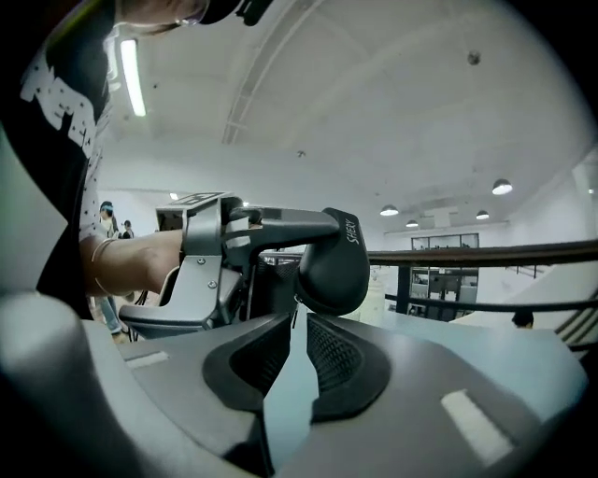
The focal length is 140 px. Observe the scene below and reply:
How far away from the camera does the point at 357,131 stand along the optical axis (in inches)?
94.31

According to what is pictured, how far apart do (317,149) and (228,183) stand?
2.282m

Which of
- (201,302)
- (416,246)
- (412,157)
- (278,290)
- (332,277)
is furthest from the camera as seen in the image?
(416,246)

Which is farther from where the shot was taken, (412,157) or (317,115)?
(412,157)

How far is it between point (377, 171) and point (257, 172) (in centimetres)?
325.6

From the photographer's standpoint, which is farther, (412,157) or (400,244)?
(400,244)

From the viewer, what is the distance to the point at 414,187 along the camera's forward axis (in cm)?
364.4

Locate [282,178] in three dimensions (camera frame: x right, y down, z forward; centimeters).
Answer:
(-41.6, -170.0, 353.5)

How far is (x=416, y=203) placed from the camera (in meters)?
4.398

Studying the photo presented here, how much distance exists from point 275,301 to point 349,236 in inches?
3.94

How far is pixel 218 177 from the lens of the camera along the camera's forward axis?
9.439 feet

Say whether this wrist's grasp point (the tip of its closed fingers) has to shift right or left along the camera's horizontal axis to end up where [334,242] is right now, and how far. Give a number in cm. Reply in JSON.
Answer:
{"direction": "right", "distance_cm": 4.1}

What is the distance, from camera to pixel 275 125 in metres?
2.369

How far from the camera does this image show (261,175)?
3.291 meters

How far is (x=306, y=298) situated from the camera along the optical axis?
0.110 metres

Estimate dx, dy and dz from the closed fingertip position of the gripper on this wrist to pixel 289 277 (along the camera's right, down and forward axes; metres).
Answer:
(-0.003, -0.014, 0.047)

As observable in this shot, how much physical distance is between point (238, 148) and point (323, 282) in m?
3.757

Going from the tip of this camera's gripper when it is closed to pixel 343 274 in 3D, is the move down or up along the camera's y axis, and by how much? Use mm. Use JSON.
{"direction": "up", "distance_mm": 26}

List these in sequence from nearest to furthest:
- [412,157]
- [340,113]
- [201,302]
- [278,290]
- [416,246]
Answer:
[201,302] → [278,290] → [340,113] → [412,157] → [416,246]

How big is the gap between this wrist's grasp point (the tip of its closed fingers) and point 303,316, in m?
0.515

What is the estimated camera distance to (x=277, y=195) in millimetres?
3702

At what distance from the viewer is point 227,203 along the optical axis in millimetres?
125

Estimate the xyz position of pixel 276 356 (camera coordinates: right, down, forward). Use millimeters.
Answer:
(-16, 80, 84)

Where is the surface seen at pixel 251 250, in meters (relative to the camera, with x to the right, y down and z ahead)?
(-0.041, 0.007, 0.121)

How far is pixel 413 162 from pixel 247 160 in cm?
425.1

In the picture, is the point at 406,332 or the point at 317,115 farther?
the point at 317,115

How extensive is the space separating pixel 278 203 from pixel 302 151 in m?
1.587
